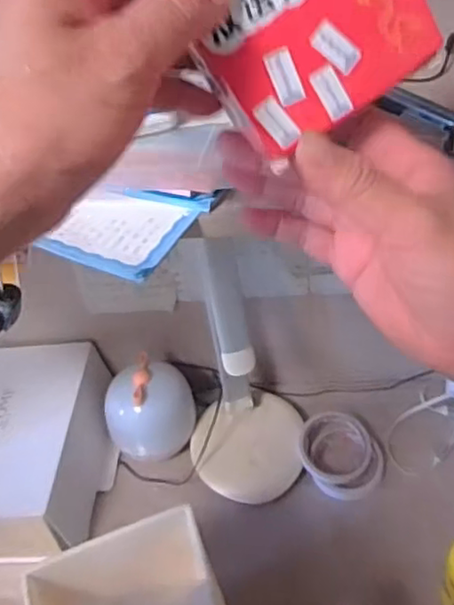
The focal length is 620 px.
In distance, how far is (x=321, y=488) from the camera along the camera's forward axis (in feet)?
2.592

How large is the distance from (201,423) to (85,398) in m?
0.154

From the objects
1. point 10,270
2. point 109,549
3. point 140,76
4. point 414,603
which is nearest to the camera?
point 140,76

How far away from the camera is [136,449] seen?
0.845m

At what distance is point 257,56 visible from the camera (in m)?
0.223

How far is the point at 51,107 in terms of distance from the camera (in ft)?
0.574

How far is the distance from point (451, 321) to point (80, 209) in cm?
24.3

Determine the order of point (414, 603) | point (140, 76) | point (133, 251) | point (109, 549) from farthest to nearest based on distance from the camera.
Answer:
point (414, 603), point (109, 549), point (133, 251), point (140, 76)

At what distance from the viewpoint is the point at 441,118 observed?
38.3 centimetres

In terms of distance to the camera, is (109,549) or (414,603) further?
(414,603)

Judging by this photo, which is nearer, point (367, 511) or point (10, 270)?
point (10, 270)

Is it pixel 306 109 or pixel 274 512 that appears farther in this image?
pixel 274 512

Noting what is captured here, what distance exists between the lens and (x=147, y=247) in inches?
14.32

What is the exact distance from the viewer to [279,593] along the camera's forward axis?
2.415 ft

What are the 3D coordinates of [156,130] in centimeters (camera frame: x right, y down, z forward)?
(-4.6, -11.2, 39.1)

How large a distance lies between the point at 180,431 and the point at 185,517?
0.214m

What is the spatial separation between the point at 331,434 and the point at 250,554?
175 mm

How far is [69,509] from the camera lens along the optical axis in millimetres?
771

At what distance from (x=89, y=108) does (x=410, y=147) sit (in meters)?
0.146

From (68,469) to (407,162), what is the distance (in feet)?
2.088

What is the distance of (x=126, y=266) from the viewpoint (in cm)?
35.0

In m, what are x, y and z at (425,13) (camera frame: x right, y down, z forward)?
(0.080, -0.116, 0.232)

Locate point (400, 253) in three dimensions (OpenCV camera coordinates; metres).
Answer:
(0.068, -0.020, 0.239)
